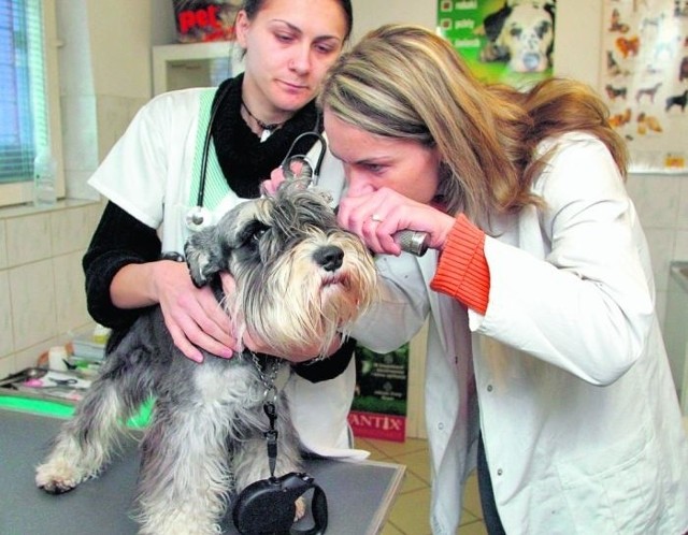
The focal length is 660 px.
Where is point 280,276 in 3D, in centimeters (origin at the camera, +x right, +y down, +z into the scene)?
(-10, 1, 104)

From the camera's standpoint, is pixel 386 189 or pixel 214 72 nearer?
pixel 386 189

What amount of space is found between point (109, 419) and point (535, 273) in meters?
0.92

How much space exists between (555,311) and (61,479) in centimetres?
98

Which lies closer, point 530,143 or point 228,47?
point 530,143

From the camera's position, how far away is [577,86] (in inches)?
49.4

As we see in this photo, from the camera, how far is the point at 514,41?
3.21 metres

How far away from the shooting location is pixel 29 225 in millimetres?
2492

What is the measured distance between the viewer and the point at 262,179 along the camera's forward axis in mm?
1346

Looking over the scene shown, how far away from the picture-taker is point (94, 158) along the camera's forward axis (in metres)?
2.83

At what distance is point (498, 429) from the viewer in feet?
4.00

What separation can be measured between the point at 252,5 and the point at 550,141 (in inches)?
27.6

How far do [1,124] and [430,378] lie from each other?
6.81 ft

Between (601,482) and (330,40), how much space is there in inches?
40.2

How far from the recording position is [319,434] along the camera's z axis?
1.41m

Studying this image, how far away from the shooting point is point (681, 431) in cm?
131

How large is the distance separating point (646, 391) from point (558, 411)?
169 millimetres

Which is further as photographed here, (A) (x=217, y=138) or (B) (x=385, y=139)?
(A) (x=217, y=138)

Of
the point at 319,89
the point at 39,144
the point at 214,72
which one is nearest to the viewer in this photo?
the point at 319,89

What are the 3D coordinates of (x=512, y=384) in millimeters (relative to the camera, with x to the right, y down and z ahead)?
(311, 216, 1214)

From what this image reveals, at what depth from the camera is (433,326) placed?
4.51 ft

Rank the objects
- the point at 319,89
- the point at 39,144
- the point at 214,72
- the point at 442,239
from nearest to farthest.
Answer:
the point at 442,239, the point at 319,89, the point at 39,144, the point at 214,72

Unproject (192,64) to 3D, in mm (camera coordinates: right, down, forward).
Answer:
(-760, -1020, 3303)
